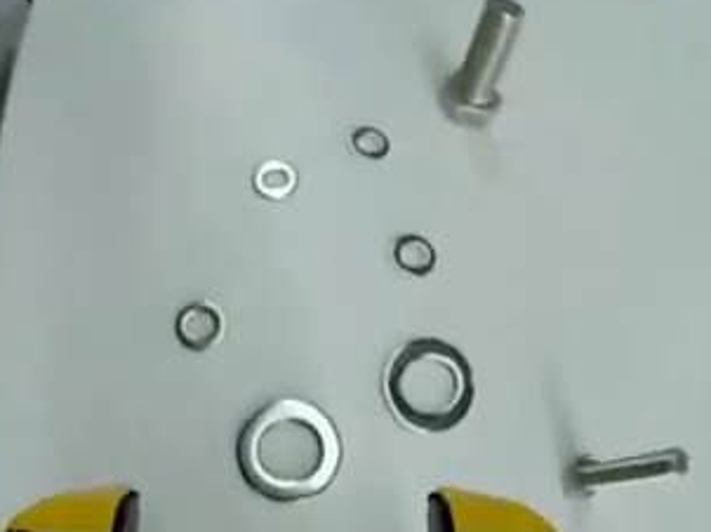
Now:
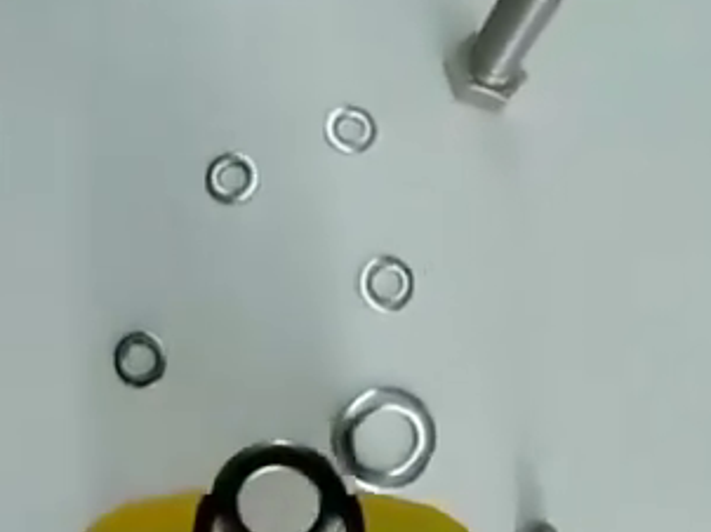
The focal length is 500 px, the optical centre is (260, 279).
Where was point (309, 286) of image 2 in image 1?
[347, 259]
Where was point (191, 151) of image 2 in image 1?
[238, 160]
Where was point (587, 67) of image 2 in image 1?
[552, 91]
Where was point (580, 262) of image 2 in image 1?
[569, 235]
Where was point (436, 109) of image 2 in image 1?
[435, 128]
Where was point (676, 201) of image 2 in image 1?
[643, 187]
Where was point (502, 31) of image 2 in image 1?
[481, 61]
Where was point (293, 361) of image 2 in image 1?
[339, 320]
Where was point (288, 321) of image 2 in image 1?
[332, 287]
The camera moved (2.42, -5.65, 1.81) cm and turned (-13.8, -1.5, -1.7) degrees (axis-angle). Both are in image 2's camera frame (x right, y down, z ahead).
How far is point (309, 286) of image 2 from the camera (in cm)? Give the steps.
Same point in image 1: (347, 259)
Lens distortion: small
Without the rotation = (347, 259) rotated by (13.8, 1.5, 1.7) degrees = (367, 137)
Parallax in y = 137 − 286 = -149 px
Pixels from centre = 137 − 279 = -142 px
Depth = (focal length × move down − pixels from centre × move ahead) ÷ parallax = (500 × (-5.65) − (-142) × 1.81) ÷ (-149) = (-2825 − (-257.02)) ÷ (-149) = -2567.98 ÷ (-149) = 17.2 cm
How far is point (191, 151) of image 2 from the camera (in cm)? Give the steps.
Same point in image 1: (238, 160)
Lens distortion: small
Without the rotation = (238, 160) rotated by (13.8, 1.5, 1.7) degrees = (255, 22)
Parallax in y = 22 − 151 = -129 px
Pixels from centre = 22 − 279 = -257 px
Depth = (focal length × move down − pixels from centre × move ahead) ÷ parallax = (500 × (-5.65) − (-257) × 1.81) ÷ (-129) = (-2825 − (-465.17)) ÷ (-129) = -2359.83 ÷ (-129) = 18.3 cm
